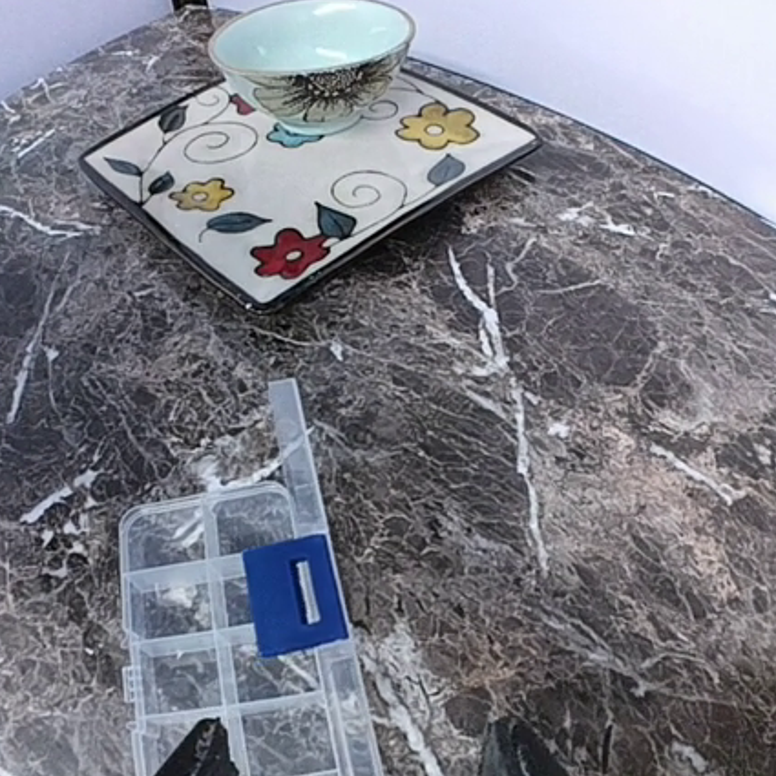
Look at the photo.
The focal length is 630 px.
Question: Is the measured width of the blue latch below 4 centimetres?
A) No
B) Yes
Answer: B) Yes

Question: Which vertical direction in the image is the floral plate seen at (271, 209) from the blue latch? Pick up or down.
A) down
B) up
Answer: B) up

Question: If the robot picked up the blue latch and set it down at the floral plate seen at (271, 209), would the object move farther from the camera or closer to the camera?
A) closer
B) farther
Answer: B) farther

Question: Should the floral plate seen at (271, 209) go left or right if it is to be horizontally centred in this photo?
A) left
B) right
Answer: B) right

